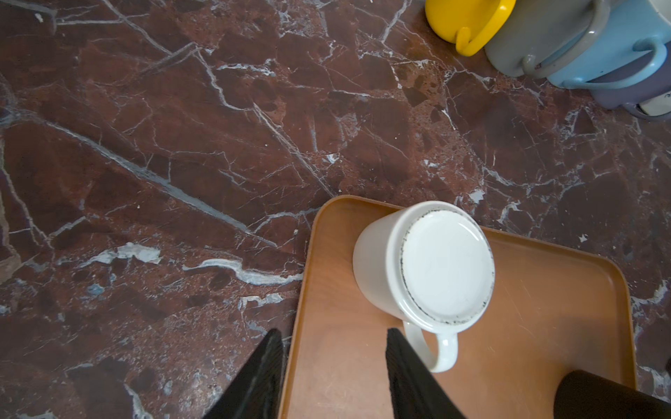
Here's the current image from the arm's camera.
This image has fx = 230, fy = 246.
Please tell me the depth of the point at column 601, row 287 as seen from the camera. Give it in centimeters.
From where the picture was taken, the point at column 601, row 287 is about 28.3 centimeters away.
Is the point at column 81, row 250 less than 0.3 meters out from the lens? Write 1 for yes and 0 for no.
1
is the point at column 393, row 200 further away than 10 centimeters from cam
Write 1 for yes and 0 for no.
1
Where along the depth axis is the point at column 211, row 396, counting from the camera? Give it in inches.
The point at column 211, row 396 lies at roughly 7.3 inches from the camera.
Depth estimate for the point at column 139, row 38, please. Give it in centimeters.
From the viewpoint of this photo, the point at column 139, row 38 is 22.2 centimeters away.
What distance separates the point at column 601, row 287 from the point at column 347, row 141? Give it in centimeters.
The distance from the point at column 601, row 287 to the point at column 347, row 141 is 34.6 centimeters.
